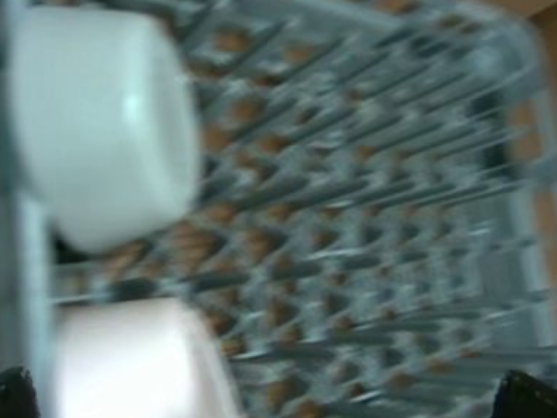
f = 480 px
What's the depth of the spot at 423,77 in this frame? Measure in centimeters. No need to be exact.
50 centimeters
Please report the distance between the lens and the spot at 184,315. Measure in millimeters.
196 millimeters
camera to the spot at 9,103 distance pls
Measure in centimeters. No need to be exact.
18 centimeters
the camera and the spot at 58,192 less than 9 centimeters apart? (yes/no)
no
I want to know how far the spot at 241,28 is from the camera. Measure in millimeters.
369 millimeters
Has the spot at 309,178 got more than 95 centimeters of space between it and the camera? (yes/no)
no
